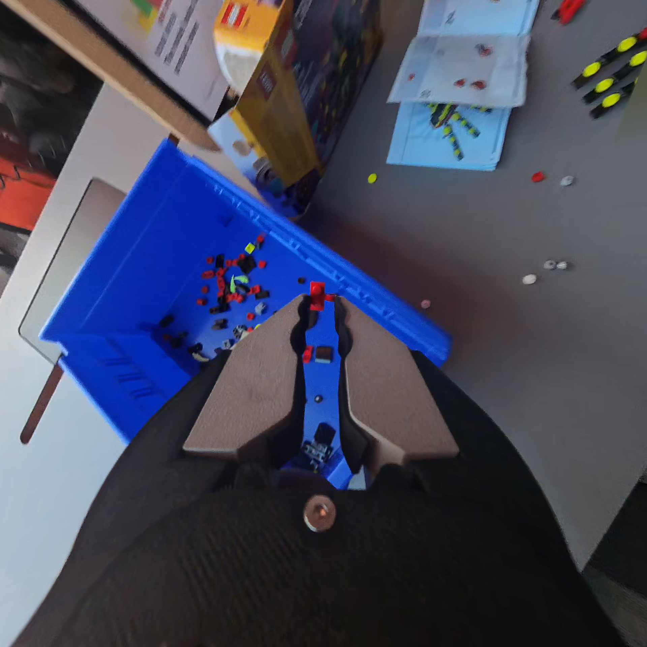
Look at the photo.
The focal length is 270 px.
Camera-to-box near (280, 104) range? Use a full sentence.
In camera coordinates, the box near (280, 104) has a depth of 20.1 centimetres.
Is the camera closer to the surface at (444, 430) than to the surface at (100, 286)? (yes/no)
Yes.
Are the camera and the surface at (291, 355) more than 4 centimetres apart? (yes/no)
Yes.
